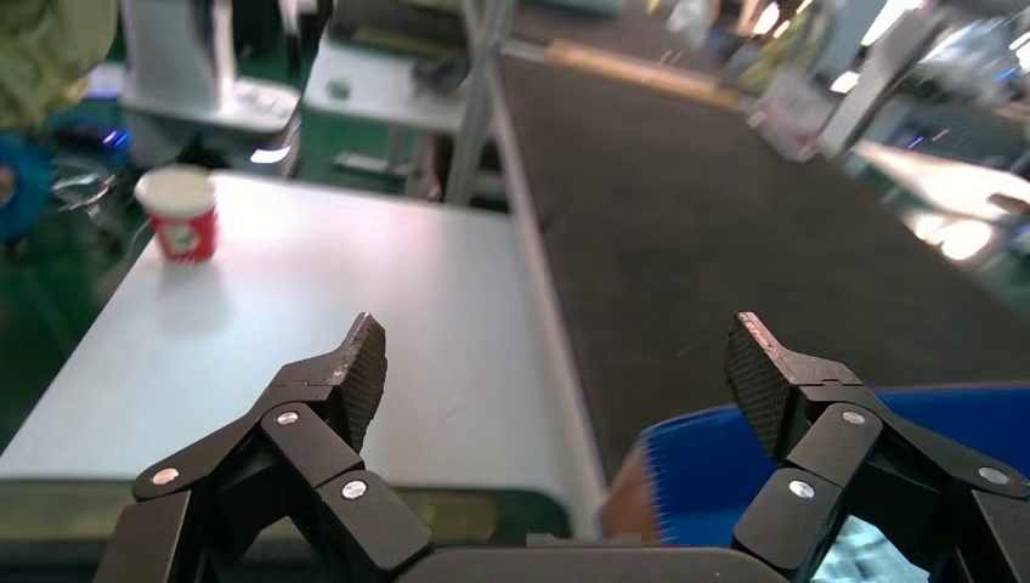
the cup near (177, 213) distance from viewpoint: 624mm
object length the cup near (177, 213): 118mm
